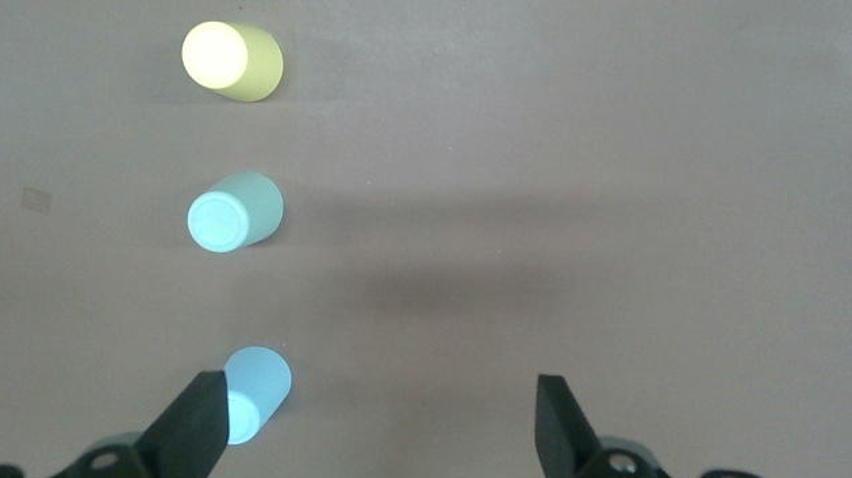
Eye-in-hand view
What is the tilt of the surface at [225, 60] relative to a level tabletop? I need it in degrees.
10°
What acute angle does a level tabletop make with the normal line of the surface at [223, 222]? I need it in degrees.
88°
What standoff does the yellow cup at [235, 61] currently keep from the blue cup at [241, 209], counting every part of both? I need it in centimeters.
6.9 centimetres
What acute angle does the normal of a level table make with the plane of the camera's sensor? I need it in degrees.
76°
